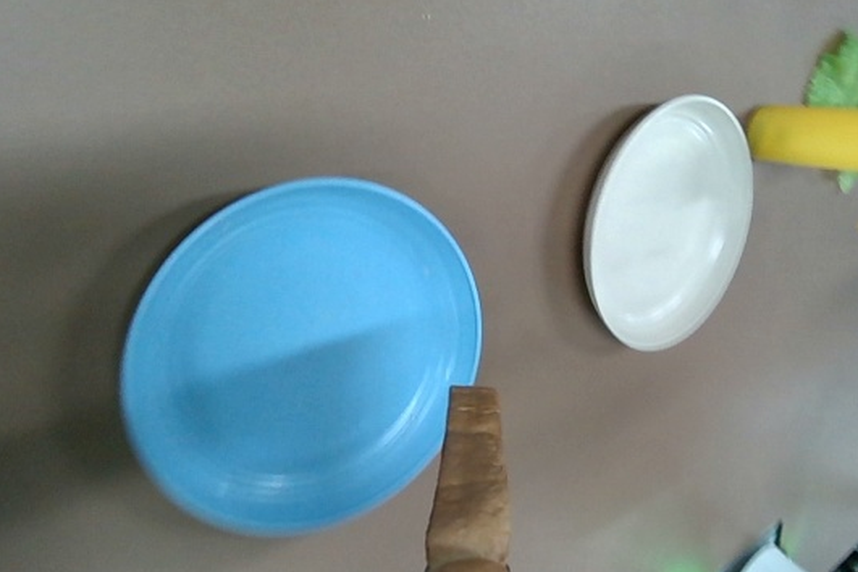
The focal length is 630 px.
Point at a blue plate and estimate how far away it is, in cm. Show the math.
Location: (301, 338)
Opposite edges: (215, 524), (384, 185)
Size in pixels = √((384 - 215)² + (524 - 185)²) = 379 px
Actual size ≈ 20.3 cm
Depth = focal length · actual size / size in pixels = 630 · 20.3 / 379 = 33.7 cm
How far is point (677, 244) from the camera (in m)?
0.547
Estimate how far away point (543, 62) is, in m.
0.403
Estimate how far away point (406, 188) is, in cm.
36.8
